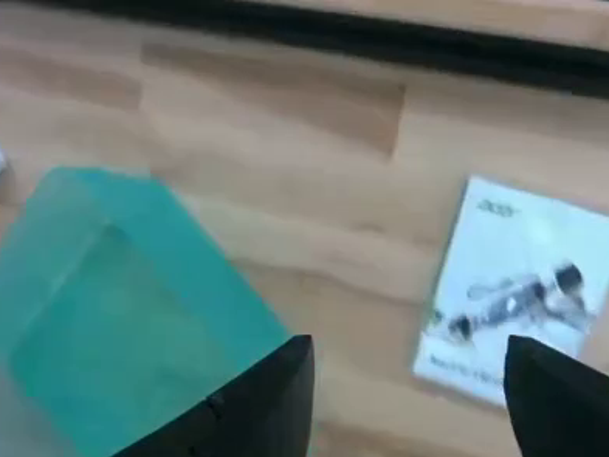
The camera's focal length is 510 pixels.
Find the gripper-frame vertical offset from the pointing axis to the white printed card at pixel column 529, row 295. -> Go 4.6 cm down.
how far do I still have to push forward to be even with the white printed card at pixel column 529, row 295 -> Approx. 14.8 cm.
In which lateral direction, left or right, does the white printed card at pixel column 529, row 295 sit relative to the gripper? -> Confirmed: right.
